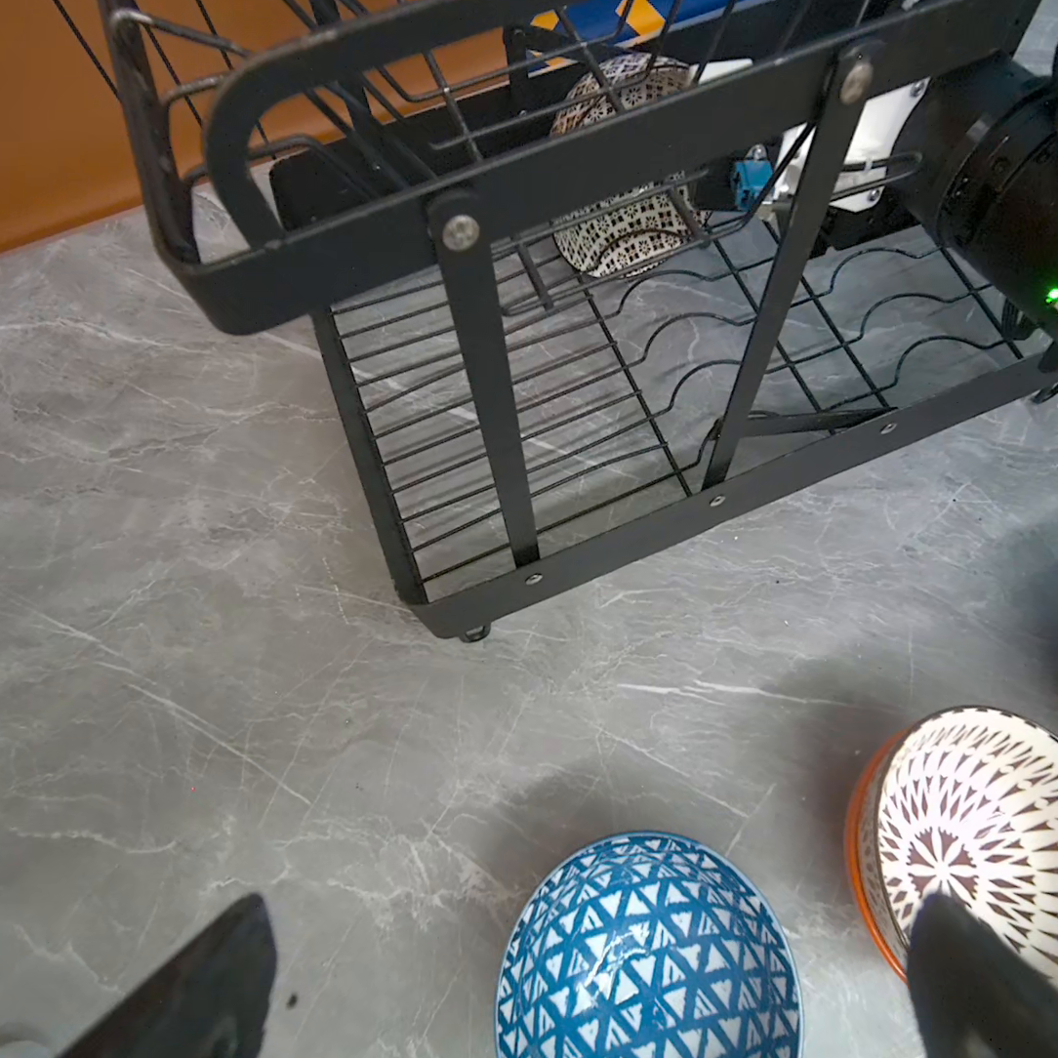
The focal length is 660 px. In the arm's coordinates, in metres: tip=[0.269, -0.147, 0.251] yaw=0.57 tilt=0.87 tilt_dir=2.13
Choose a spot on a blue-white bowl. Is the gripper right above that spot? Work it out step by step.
Blue-white bowl: pixel (646, 998)
Spot straight below the gripper: (598, 881)
Error right in the image ≈ 0.021 m
Error up in the image ≈ -0.045 m
Image right, in the arm's axes = (cos(yaw), sin(yaw)) = (cos(0.57), sin(0.57)) = (0.842, 0.540)
Image up, in the arm's axes = (-sin(yaw), cos(yaw)) = (-0.540, 0.842)
Move = error right × image right + error up × image up = 0.021 × (0.842, 0.540) + (-0.045) × (-0.540, 0.842) = (0.042, -0.027) m
Goal = tip + move = (0.269, -0.147) + (0.042, -0.027) = (0.311, -0.174) m
Distance to move = √(0.042² + (-0.027)²) = 0.050 m
Lined up (within 0.02 m)? 0.050 ≥ 0.02, so no
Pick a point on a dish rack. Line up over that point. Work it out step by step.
Dish rack: pixel (595, 552)
Spot straight below the gripper: (598, 881)
Error right in the image ≈ -0.001 m
Error up in the image ≈ 0.134 m
Image right, in the arm's axes = (cos(yaw), sin(yaw)) = (cos(0.57), sin(0.57)) = (0.842, 0.540)
Image up, in the arm's axes = (-sin(yaw), cos(yaw)) = (-0.540, 0.842)
Move = error right × image right + error up × image up = -0.001 × (0.842, 0.540) + 0.134 × (-0.540, 0.842) = (-0.073, 0.112) m
Goal = tip + move = (0.269, -0.147) + (-0.073, 0.112) = (0.196, -0.035) m
Distance to move = √((-0.073)² + 0.112²) = 0.134 m
Lined up to begin with (within 0.02 m)? 0.134 ≥ 0.02, so no
